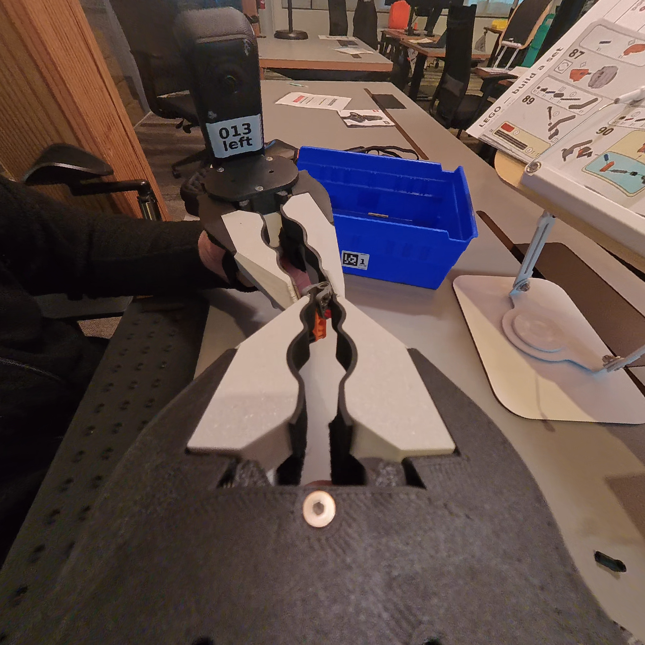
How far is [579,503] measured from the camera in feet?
0.788

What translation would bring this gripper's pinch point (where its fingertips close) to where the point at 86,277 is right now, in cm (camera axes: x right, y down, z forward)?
(-29.2, -4.0, 18.2)

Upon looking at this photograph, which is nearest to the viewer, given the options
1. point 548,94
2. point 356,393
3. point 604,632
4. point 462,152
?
point 604,632

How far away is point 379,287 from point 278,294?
0.278m

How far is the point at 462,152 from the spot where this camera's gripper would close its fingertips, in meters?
0.910

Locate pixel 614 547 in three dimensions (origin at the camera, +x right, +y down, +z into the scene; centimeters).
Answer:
(23.9, 18.4, 22.1)

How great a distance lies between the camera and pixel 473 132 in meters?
0.341

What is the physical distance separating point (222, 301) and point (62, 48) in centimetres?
45.6

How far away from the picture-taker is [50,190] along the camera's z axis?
19.63 inches

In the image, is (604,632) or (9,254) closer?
(604,632)

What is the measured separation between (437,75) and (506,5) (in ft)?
5.561

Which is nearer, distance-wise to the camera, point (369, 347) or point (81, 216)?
point (369, 347)

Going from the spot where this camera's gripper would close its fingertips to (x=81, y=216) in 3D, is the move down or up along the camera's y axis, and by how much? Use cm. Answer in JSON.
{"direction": "up", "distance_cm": 11.2}

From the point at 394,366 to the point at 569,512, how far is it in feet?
0.938

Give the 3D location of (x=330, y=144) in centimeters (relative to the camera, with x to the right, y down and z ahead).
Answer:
(2.4, -53.7, 81.5)

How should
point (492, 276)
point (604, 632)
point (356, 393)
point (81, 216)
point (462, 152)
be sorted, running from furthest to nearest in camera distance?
point (462, 152), point (492, 276), point (81, 216), point (356, 393), point (604, 632)

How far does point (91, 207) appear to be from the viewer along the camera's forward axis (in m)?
0.527

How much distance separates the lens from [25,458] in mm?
223

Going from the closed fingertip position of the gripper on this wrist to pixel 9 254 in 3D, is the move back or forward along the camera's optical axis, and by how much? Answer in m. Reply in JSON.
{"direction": "forward", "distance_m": 0.116}

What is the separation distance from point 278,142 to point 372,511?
886mm

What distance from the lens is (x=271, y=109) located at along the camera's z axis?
1046mm

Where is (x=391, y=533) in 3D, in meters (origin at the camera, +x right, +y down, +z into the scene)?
(0.012, 0.036, 0.046)

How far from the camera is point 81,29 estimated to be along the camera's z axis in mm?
440

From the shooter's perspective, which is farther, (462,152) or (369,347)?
(462,152)

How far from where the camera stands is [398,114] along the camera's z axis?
105.0 cm

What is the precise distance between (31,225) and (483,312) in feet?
1.768

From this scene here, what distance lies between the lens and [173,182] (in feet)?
7.206
